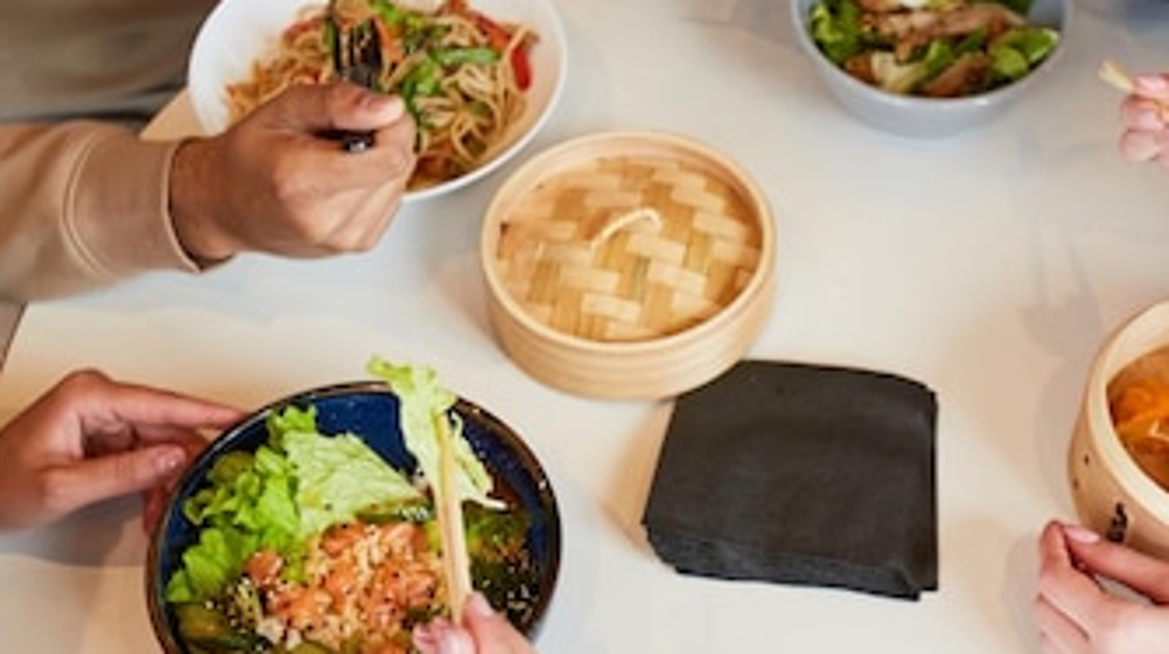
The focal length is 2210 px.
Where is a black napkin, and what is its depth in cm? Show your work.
Pixel: (803, 480)
Opposite edges: (656, 473), (936, 487)
Span in the image = √((936 − 656)² + (487 − 473)²) = 280 px
True span ≈ 13.1 cm
Depth = focal length × true span ÷ span in the image = 2210 × 13.1 ÷ 280 = 103.4 cm
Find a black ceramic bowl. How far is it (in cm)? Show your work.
Pixel: (386, 442)
Opposite edges: (155, 617), (540, 466)
Span in the image = √((540 − 155)² + (617 − 466)²) = 414 px
True span ≈ 18.8 cm
Depth = focal length × true span ÷ span in the image = 2210 × 18.8 ÷ 414 = 100.4 cm
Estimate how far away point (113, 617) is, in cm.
101.3
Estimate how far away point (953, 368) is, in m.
1.100
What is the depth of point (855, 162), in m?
1.187
